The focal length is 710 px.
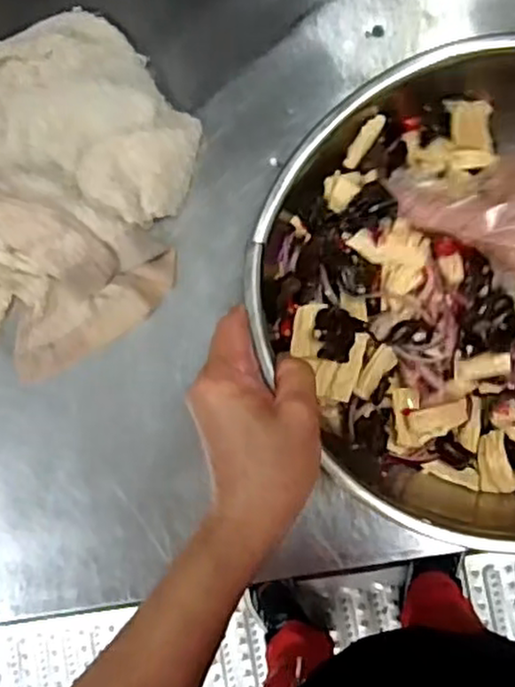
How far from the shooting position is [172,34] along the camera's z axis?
0.511 metres

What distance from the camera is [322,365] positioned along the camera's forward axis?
1.374 ft

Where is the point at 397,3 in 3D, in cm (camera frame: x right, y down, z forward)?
(9.6, -23.5, 50.2)

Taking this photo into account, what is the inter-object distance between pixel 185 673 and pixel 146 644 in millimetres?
23

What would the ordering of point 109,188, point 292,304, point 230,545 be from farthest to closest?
1. point 109,188
2. point 292,304
3. point 230,545

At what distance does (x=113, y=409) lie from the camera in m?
0.497

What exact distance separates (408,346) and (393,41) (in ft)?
0.733

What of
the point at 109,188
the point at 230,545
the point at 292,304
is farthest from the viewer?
the point at 109,188

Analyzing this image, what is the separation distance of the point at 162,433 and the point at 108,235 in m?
0.140

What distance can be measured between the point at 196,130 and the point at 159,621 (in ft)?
1.045

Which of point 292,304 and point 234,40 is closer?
point 292,304

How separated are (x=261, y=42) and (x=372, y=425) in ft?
0.921

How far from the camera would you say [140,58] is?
0.504 m

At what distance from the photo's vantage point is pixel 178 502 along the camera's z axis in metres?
0.493

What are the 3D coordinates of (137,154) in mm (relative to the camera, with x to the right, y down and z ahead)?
(-81, -125, 478)

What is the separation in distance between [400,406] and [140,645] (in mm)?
211

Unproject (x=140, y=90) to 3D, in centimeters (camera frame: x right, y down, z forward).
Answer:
(-7.9, -16.8, 48.2)

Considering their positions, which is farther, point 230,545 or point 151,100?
point 151,100

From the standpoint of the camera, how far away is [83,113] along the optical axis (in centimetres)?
49.1

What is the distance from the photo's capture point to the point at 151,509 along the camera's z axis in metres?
0.490

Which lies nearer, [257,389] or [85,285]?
[257,389]

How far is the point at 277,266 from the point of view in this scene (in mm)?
437

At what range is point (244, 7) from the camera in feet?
1.678
